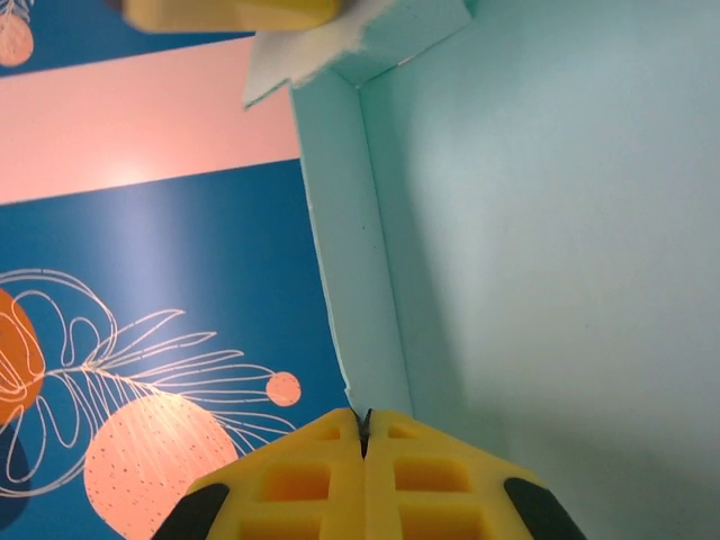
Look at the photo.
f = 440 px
**how far the spot at [82, 289] from the spot at [42, 349]
In mm, please. A rough figure will do.**
79 mm

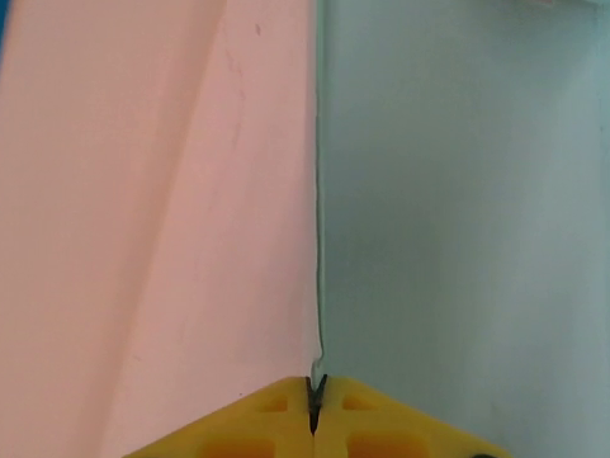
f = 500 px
**how far the spot at [131, 150] from the spot at [93, 369]
In mm, please. A rough figure will do.**
192 mm

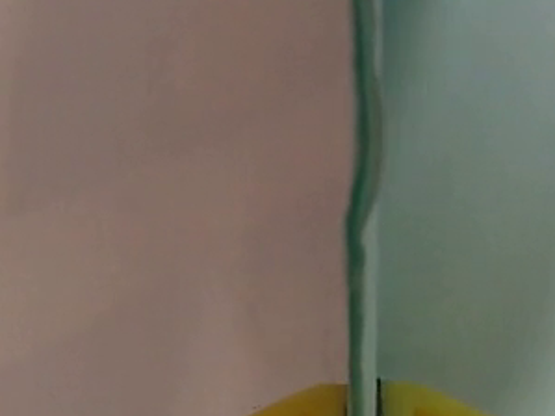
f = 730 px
**how far the spot at [69, 272] from the spot at [524, 182]
In mm, please. A rough figure will do.**
167 mm

